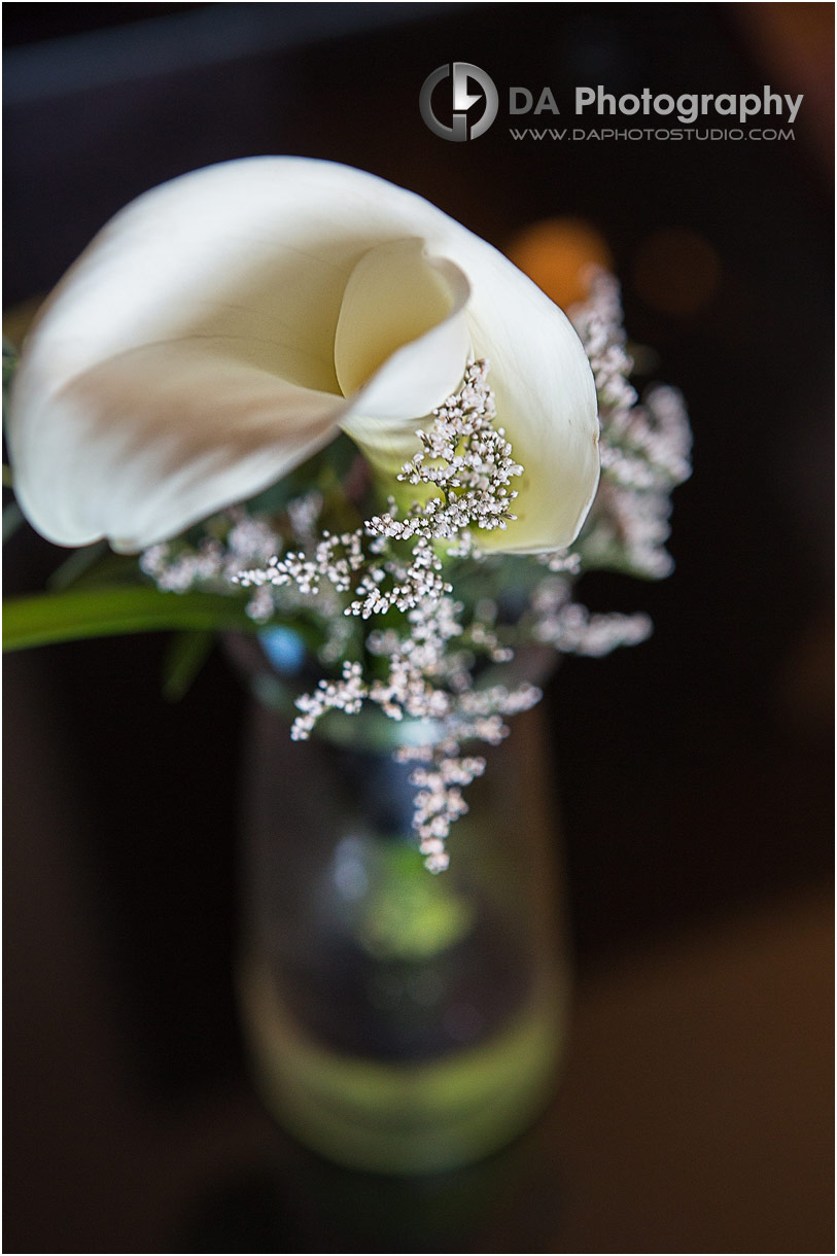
Tell which is farther away: the glass vase or the white calla lily.
The glass vase.

gripper aperture needed for the glass vase? No need to be exact.
Roughly 80 millimeters.

